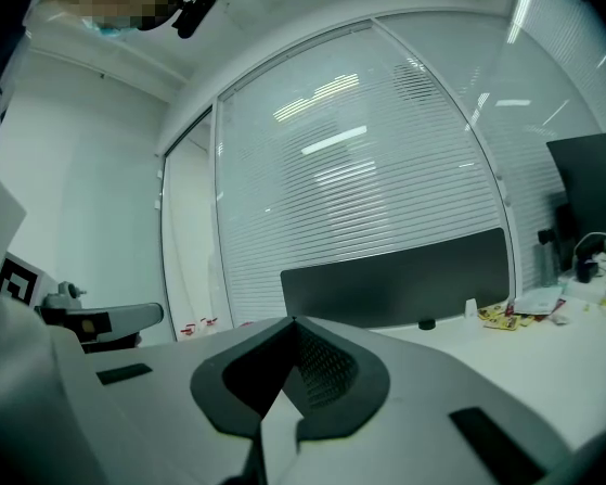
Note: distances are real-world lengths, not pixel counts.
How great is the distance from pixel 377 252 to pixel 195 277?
5.986 ft

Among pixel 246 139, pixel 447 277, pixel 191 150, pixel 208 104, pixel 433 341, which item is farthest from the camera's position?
pixel 191 150

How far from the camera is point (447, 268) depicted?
40.3 centimetres

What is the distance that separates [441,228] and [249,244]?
0.754 meters

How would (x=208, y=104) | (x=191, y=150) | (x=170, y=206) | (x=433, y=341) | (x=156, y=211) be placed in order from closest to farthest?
(x=433, y=341) → (x=208, y=104) → (x=156, y=211) → (x=170, y=206) → (x=191, y=150)

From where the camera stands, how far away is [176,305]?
1.309 meters

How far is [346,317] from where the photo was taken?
527 mm

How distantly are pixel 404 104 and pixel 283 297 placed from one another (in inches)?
36.31

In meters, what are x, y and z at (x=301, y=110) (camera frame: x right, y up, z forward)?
(-0.001, 0.630, 0.650)

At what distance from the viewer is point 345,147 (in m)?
0.568

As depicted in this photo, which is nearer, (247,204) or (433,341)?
(433,341)

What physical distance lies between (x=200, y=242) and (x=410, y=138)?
207.2 centimetres

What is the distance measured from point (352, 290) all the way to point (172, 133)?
200.9 cm

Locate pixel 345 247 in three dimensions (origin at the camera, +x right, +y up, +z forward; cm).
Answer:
(14.7, -2.0, 56.3)

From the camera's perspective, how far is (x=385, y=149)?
1.662ft

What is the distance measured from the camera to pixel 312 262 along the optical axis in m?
0.611

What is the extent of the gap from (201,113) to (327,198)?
136.4cm

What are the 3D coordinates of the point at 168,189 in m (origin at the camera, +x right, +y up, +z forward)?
(-1.381, 0.535, 1.348)

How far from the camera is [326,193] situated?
59.6 centimetres

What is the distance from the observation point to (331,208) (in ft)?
1.929

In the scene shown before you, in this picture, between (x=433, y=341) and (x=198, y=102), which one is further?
(x=198, y=102)

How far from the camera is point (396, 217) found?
495mm
